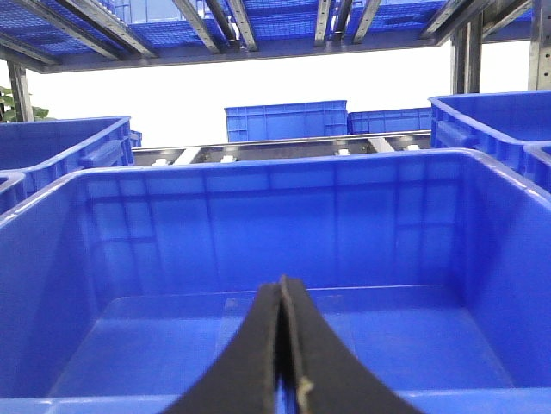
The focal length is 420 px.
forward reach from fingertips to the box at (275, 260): 33 centimeters
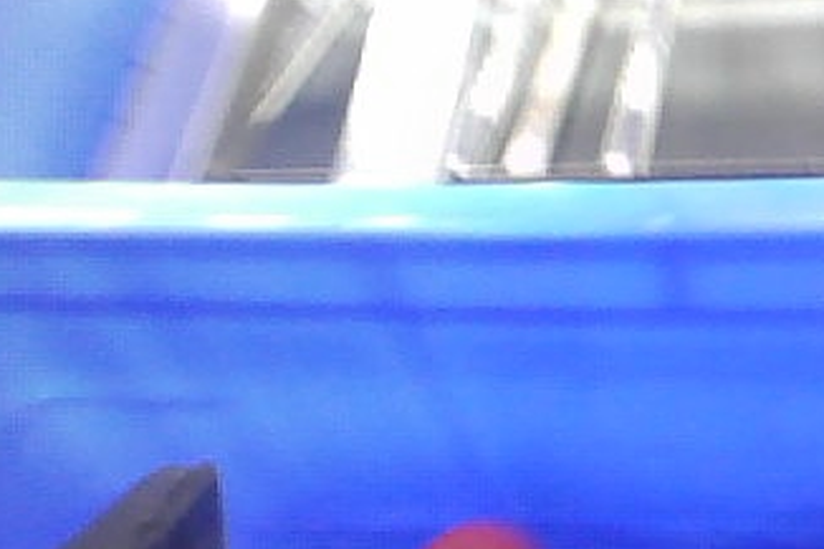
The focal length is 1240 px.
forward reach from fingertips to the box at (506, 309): 17 centimeters
